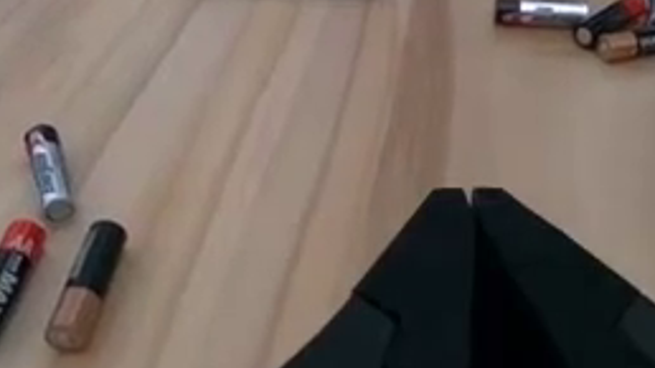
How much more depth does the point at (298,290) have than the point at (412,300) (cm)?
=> 22.3 cm
